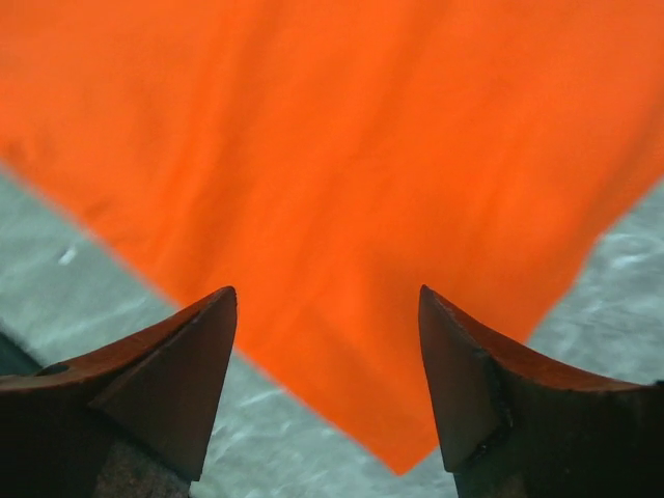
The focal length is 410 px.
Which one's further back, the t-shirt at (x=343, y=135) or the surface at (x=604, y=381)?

The t-shirt at (x=343, y=135).

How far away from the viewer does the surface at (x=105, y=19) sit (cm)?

Roughly 23.4 cm from the viewpoint.

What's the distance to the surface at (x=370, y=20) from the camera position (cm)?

Close to 22.5 cm.

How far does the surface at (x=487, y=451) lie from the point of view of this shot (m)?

It's 0.077 m away.

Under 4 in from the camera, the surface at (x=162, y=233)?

No.

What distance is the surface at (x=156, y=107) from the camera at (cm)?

It's 24.1 cm away.

